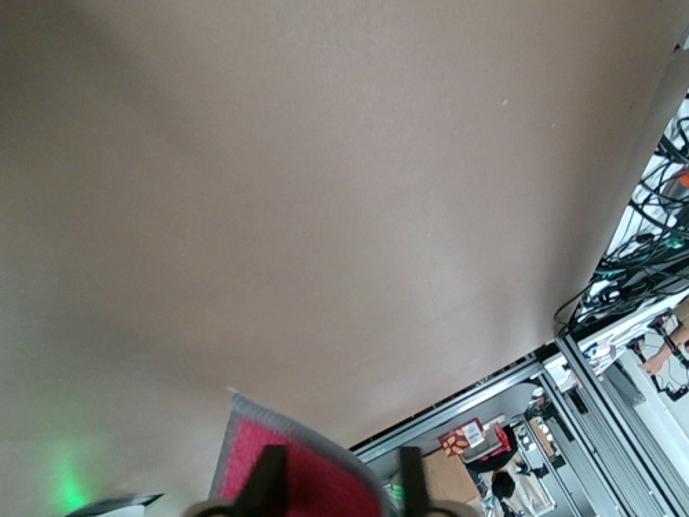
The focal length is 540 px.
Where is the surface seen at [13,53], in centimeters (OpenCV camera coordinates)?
(-13.6, -8.4, 22.8)

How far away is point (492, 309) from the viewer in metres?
0.918

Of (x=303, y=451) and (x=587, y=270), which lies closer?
(x=303, y=451)

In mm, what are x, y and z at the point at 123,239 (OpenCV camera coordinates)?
(-142, -12, 354)

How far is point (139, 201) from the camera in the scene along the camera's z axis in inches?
13.05

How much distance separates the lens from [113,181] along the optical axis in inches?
12.18

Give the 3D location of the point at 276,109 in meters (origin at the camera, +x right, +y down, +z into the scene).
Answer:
(-0.039, -0.086, 0.315)

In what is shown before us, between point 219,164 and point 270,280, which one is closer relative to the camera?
point 219,164

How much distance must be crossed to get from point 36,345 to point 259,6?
31.0 centimetres

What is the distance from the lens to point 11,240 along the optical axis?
1.031 feet

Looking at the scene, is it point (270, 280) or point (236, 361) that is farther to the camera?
point (236, 361)

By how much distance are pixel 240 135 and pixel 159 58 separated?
0.236 ft

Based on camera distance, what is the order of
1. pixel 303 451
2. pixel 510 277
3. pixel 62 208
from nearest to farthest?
pixel 303 451, pixel 62 208, pixel 510 277

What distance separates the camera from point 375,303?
0.650 metres

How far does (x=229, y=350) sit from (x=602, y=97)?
44.2 centimetres

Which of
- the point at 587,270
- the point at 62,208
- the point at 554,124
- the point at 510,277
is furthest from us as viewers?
the point at 587,270

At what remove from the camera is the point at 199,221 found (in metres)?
0.371

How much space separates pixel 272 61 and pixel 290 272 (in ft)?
0.768

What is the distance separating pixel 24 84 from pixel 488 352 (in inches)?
45.09

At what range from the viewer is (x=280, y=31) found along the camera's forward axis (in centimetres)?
27.2

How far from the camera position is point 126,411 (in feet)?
1.950

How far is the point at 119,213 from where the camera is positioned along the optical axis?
332 mm
